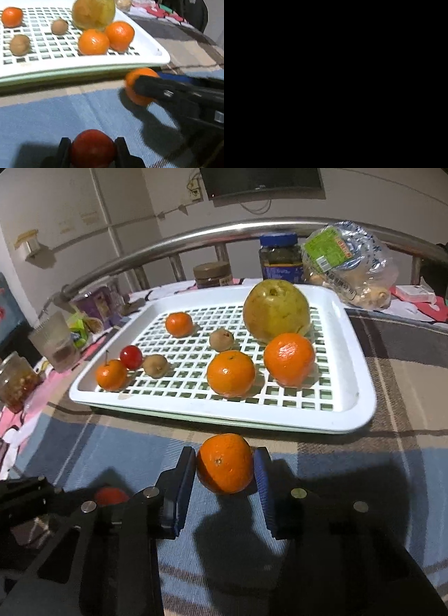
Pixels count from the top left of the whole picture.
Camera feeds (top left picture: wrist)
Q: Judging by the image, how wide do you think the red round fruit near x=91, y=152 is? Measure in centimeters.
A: approx. 2.9 centimeters
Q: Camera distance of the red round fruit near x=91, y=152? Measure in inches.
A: approx. 4.0 inches
